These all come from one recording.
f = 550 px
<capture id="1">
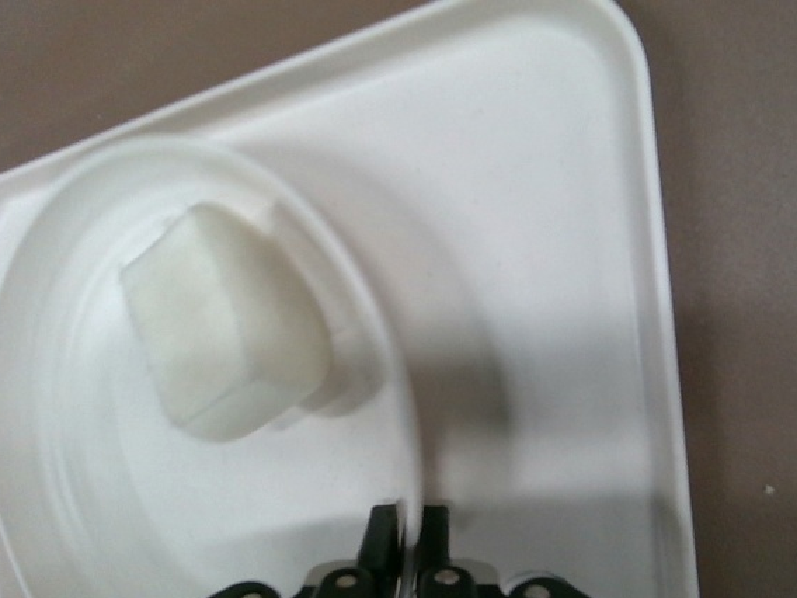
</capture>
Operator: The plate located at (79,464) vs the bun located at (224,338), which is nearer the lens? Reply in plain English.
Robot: The nearer one is the bun.
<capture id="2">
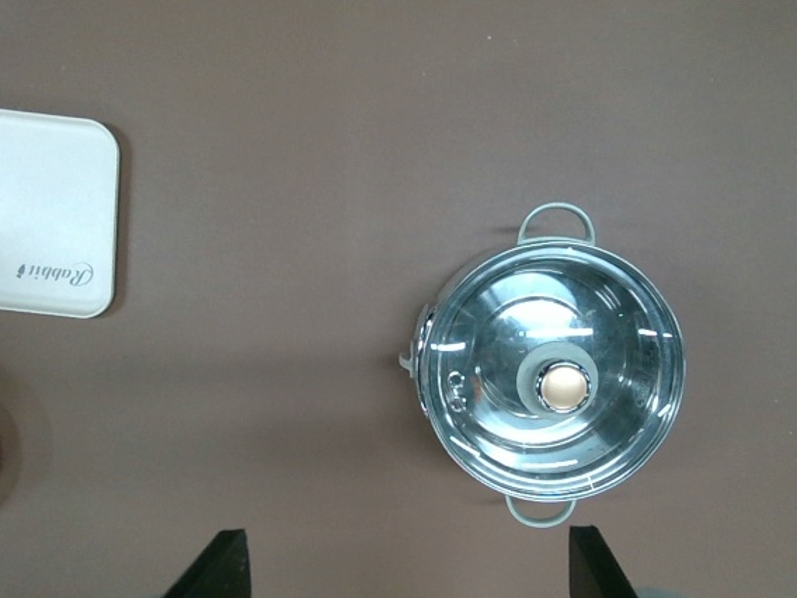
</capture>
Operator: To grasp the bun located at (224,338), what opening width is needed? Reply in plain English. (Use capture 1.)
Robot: 5.1cm or so.
